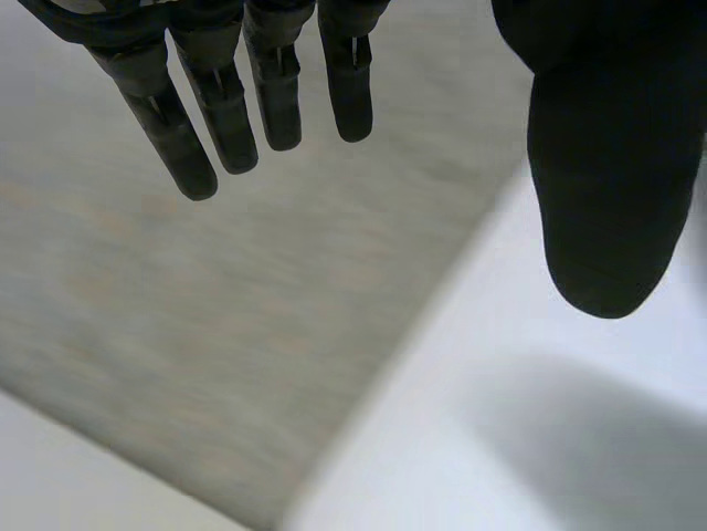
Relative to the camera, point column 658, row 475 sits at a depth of 22 cm.
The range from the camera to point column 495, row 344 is 42 cm.
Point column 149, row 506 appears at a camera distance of 56 cm.
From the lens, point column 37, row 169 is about 56 cm away.
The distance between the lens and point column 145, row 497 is 56 cm.
